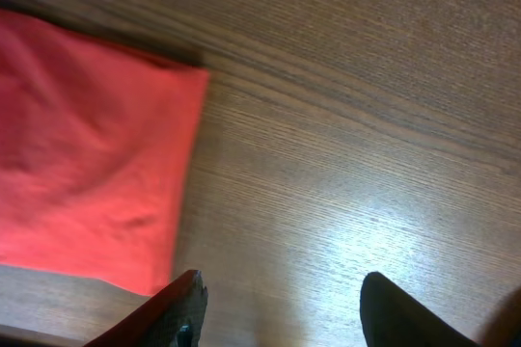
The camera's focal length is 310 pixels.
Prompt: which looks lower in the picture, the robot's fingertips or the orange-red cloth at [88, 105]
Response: the robot's fingertips

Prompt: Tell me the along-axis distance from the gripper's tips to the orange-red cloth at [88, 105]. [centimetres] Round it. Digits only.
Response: 15

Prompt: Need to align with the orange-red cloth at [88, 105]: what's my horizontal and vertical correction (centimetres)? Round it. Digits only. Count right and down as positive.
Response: (-14, -2)

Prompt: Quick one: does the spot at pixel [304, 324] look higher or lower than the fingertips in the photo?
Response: lower

